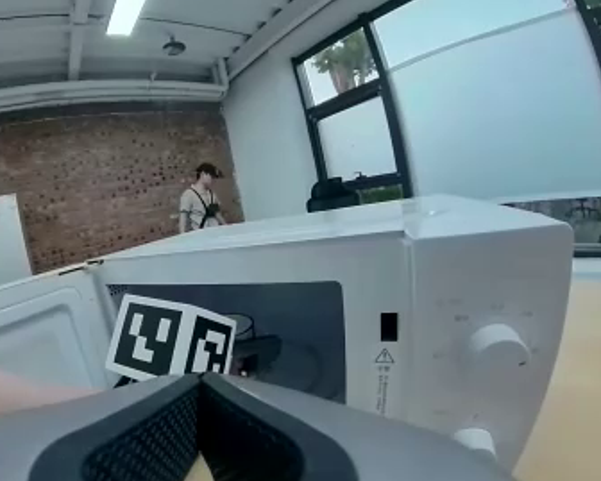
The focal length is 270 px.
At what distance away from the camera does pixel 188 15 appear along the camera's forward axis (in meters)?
1.806

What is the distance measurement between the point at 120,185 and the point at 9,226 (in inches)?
48.58

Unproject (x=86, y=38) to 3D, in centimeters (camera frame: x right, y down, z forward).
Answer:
(-160.5, -175.9, 146.4)

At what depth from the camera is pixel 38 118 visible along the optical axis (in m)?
1.734

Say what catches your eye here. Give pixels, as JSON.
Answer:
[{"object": "person", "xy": [204, 194]}]

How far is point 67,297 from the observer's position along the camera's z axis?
22.9 centimetres

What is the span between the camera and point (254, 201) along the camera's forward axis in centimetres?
317.0

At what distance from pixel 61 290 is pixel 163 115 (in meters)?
3.375

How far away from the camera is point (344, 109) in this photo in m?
2.492

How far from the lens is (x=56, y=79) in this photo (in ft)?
5.552

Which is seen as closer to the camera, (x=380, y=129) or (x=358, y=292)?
(x=358, y=292)

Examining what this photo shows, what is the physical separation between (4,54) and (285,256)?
285.3 cm

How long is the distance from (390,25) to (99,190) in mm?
3157

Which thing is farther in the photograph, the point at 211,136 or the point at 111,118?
the point at 211,136

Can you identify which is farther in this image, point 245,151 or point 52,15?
point 245,151

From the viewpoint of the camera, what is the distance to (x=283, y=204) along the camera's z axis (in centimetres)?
298.0

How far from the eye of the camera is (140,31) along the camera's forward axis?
5.647 feet

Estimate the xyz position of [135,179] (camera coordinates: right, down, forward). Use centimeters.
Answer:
(-177.6, -70.6, 255.7)
